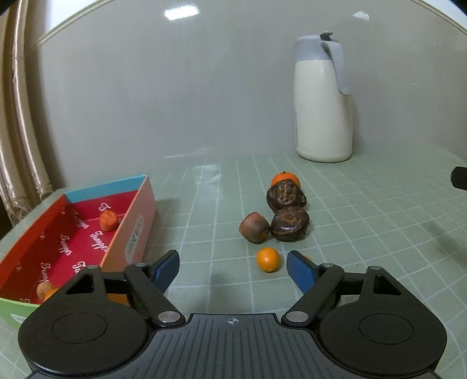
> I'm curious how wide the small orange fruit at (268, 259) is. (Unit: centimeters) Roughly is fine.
approximately 2 cm
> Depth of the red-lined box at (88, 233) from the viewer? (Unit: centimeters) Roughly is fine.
approximately 27 cm
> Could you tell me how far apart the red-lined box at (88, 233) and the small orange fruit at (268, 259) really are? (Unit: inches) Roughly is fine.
approximately 10 in
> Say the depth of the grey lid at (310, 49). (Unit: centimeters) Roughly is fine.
approximately 32 cm
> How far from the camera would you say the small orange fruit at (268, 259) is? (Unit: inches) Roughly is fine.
approximately 7 in
